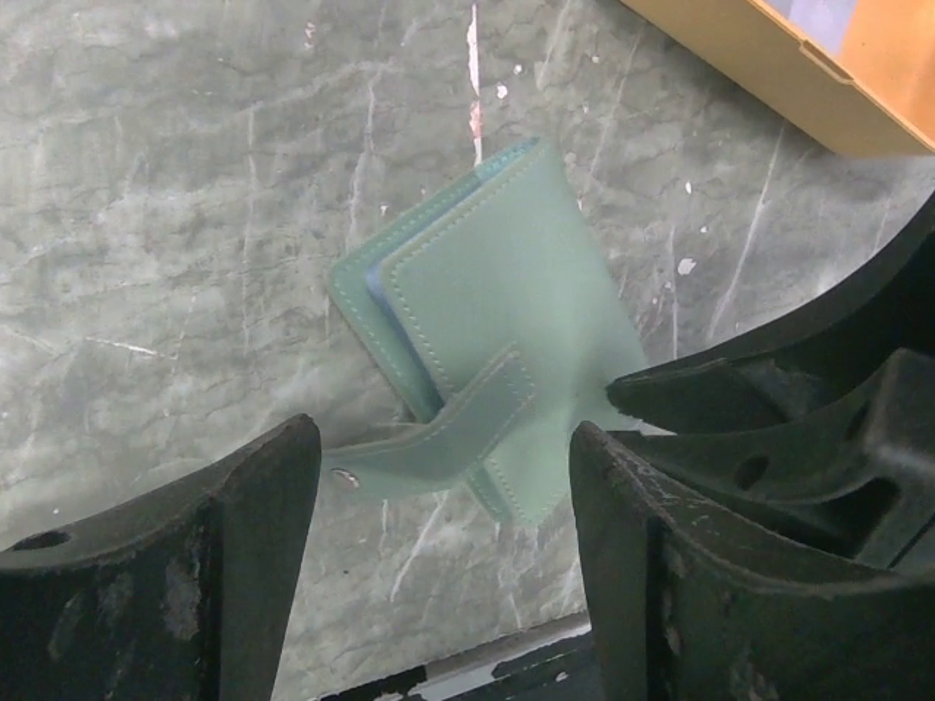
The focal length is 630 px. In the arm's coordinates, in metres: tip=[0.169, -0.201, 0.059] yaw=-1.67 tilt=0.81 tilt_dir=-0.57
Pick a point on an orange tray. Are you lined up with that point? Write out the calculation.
Orange tray: pixel (906, 94)
Where the gripper would land, going straight down: (374, 381)
Gap right in the picture ≈ 0.222 m
Gap up in the picture ≈ 0.105 m
Picture right, in the arm's axes = (cos(yaw), sin(yaw)) = (cos(-1.67), sin(-1.67)) = (-0.099, -0.995)
Picture up, in the arm's axes = (-sin(yaw), cos(yaw)) = (0.995, -0.099)
Move = gap right × picture right + gap up × picture up = 0.222 × (-0.099, -0.995) + 0.105 × (0.995, -0.099) = (0.082, -0.231) m
New position = tip + move = (0.169, -0.201) + (0.082, -0.231) = (0.251, -0.432) m
Distance to move = √(0.082² + (-0.231)²) = 0.245 m
Lined up (within 0.02 m)? 0.245 ≥ 0.02, so no
